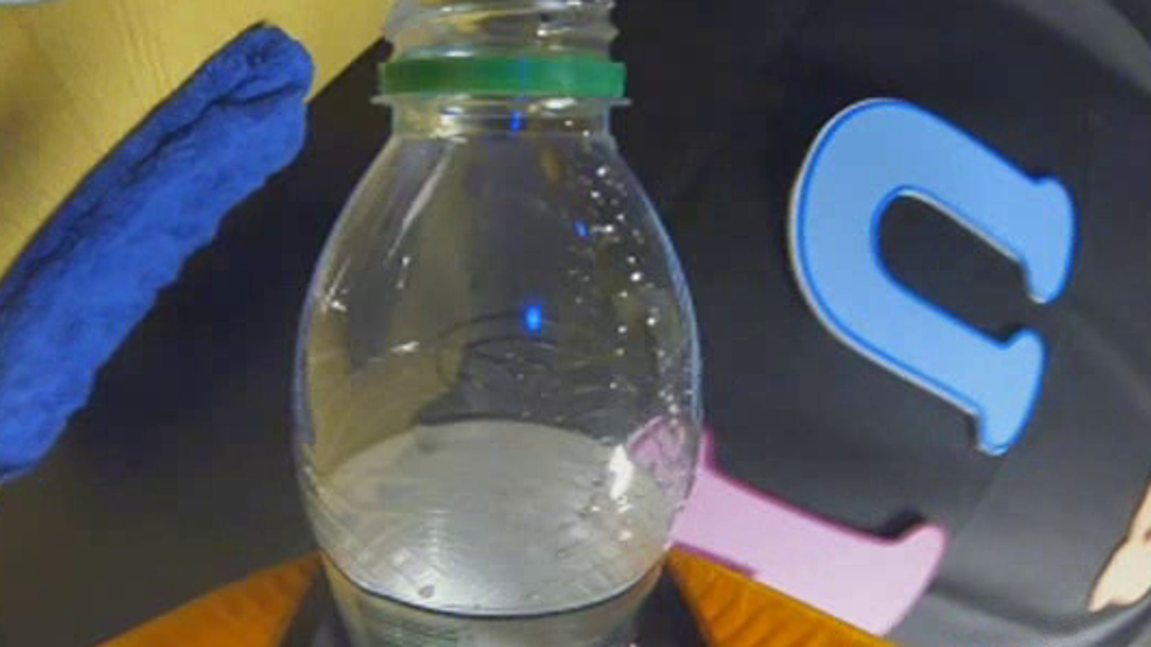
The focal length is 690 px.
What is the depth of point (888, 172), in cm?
47.1
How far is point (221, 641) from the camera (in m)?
0.095
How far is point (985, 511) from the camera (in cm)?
46.0
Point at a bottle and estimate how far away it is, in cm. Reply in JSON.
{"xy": [494, 338], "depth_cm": 8.5}
